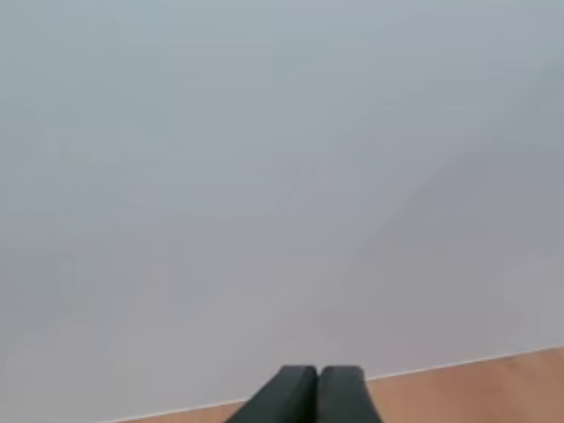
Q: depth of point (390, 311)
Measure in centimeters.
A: Its depth is about 54.5 centimeters.
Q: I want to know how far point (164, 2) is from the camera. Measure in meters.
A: It's 0.443 meters away.
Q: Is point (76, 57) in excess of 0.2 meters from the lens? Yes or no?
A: yes
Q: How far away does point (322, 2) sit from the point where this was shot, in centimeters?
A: Around 44.3 centimeters.
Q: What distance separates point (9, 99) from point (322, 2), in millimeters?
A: It comes to 217 millimeters.
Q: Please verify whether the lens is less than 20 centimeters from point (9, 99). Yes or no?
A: no
